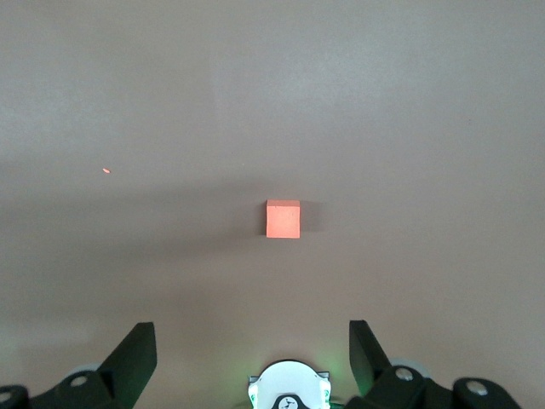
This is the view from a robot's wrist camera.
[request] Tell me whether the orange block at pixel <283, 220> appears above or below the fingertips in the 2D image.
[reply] above
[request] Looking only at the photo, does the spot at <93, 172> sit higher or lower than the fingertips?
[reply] higher
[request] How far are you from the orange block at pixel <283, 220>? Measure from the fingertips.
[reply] ~444 mm
